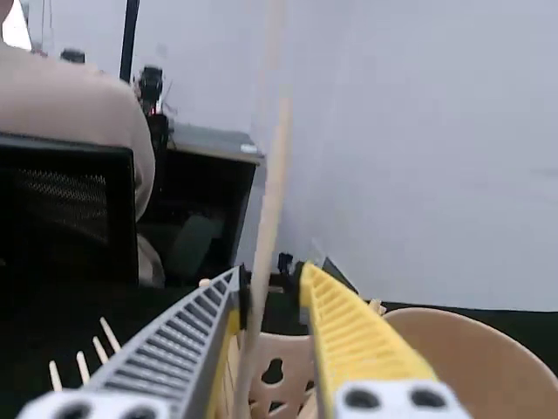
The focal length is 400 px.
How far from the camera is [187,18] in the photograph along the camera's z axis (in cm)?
155.1

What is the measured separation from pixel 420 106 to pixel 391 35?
0.315 meters

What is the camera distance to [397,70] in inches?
47.57

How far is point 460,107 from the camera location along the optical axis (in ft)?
3.132

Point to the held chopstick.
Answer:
(272, 174)

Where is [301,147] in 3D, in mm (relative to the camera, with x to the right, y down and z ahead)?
(133, -238, 1668)

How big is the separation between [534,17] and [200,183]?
1.042 meters

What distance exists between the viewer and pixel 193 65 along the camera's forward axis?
1.598 m

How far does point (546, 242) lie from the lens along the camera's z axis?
719 millimetres

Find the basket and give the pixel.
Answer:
(280, 371)

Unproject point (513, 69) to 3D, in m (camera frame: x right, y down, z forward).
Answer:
(0.512, -0.284, 0.836)

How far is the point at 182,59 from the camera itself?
1.585 metres

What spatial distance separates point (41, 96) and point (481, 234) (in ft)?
2.760

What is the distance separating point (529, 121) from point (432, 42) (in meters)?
0.411

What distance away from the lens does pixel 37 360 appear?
0.348 metres

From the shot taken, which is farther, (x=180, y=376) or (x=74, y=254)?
(x=74, y=254)

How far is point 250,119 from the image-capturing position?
1685 millimetres

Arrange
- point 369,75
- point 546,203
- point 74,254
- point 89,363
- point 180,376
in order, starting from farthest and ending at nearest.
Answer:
1. point 369,75
2. point 546,203
3. point 74,254
4. point 89,363
5. point 180,376

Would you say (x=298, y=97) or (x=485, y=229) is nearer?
(x=485, y=229)
